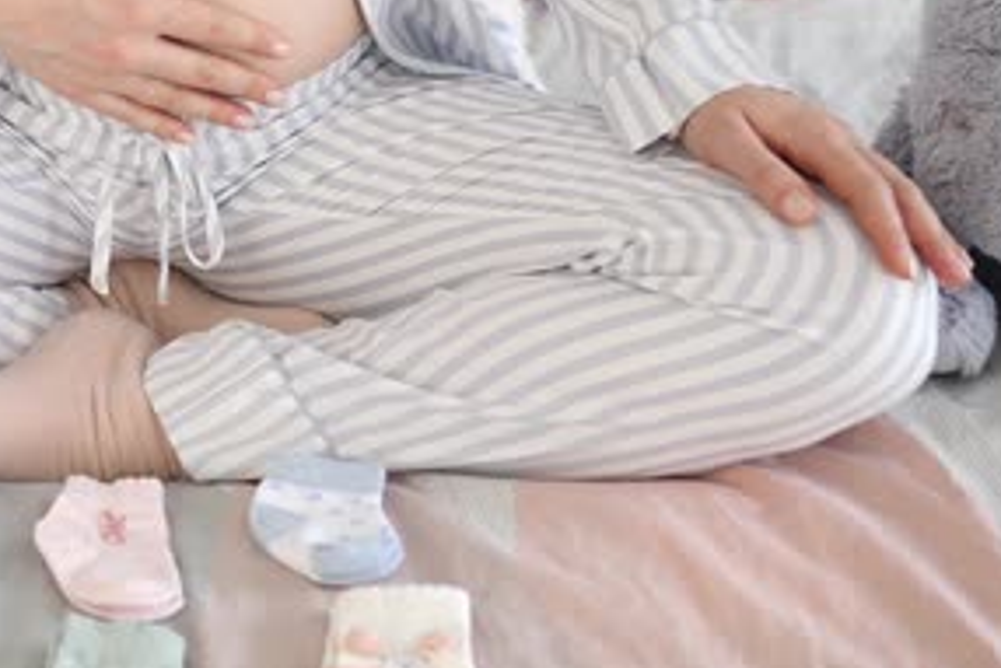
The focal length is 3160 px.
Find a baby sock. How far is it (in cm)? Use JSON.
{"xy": [113, 550], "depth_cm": 159.1}
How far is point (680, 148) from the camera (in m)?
1.761
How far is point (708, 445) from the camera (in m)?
1.653
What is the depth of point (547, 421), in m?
1.653
